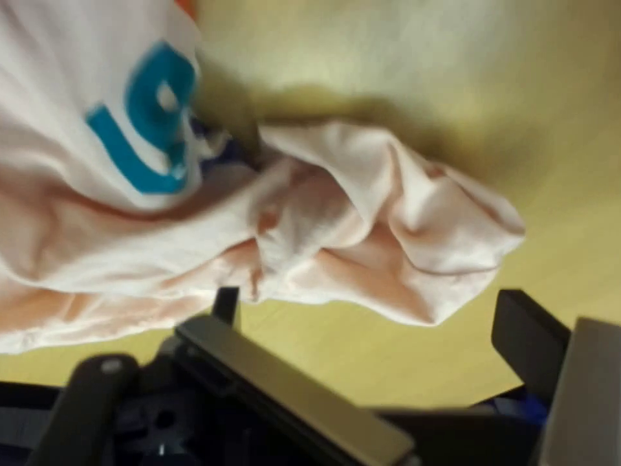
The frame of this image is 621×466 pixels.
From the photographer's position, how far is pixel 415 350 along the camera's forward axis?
1.507 ft

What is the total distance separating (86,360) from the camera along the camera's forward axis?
100 mm

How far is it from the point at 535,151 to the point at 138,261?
0.667 ft

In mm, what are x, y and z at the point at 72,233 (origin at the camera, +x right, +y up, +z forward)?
(-90, 0, 173)

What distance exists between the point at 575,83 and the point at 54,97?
211 millimetres

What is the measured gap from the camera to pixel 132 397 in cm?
9.6

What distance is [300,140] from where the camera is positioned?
0.656ft

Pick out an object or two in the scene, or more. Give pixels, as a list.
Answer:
- cloth (381, 220)

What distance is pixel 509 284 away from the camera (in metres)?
0.37

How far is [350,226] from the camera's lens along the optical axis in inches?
8.23

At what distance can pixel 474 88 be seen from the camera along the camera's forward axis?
0.694 ft

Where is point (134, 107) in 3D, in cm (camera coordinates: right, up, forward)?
(-5.3, 3.8, 14.0)

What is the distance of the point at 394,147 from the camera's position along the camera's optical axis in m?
0.20

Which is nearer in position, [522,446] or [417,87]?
[522,446]

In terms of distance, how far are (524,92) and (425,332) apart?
0.852 feet

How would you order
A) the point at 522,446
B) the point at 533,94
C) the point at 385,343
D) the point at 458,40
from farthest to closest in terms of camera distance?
the point at 385,343
the point at 533,94
the point at 458,40
the point at 522,446

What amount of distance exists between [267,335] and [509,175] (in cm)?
22.7

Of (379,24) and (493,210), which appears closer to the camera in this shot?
(379,24)
